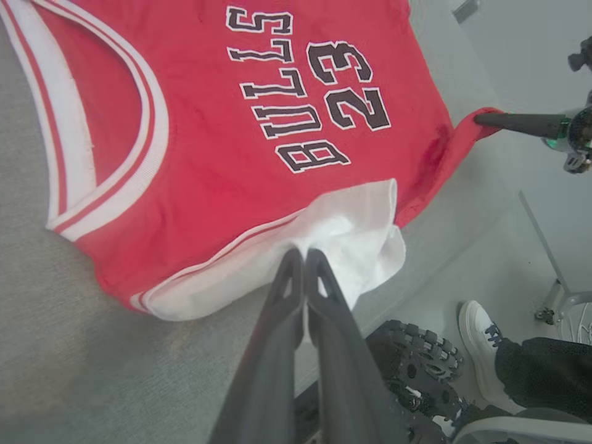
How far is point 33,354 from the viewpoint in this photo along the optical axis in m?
0.142

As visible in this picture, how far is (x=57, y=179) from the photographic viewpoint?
0.538 feet

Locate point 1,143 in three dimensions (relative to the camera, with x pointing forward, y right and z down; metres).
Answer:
(0.158, -0.153, -0.041)

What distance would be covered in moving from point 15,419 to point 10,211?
98 mm

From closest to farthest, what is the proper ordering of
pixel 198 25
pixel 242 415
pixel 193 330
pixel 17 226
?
1. pixel 242 415
2. pixel 17 226
3. pixel 193 330
4. pixel 198 25

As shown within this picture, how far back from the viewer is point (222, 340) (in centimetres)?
19.6

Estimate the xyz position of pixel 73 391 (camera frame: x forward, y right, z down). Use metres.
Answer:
(0.146, -0.111, 0.084)

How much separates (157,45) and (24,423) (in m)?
0.228

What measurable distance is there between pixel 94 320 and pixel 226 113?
156 millimetres

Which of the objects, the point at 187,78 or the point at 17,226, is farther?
the point at 187,78

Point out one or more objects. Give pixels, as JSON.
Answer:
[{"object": "garment", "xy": [206, 147]}, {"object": "treaded wheel", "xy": [428, 346]}]

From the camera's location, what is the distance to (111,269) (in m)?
0.163

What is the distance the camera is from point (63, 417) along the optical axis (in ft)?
0.463

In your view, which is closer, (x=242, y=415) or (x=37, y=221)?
(x=242, y=415)

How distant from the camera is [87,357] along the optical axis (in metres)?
0.153

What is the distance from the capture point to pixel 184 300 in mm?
161

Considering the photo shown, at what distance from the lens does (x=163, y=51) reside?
0.210 metres

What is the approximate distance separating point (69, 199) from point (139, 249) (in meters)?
0.043
